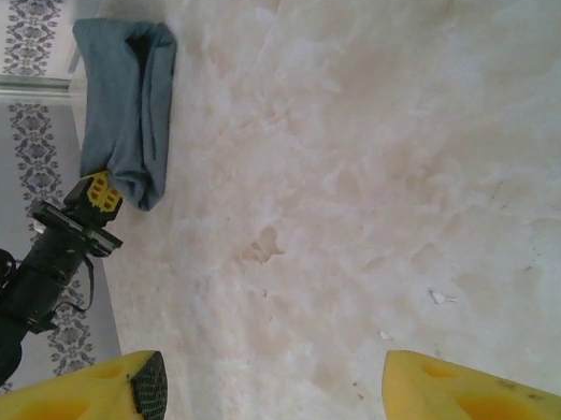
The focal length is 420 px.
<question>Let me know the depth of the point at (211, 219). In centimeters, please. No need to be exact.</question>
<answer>43 centimeters, roughly.</answer>
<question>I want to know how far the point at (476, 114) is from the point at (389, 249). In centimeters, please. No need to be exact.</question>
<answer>9 centimeters or so.</answer>
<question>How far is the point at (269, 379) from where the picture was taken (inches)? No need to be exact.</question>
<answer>That's 15 inches.</answer>
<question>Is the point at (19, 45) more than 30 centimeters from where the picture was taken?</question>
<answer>yep</answer>
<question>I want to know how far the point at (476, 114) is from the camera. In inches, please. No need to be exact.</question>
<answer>That's 8 inches.</answer>
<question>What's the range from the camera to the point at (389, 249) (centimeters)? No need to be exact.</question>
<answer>Roughly 26 centimeters from the viewpoint.</answer>
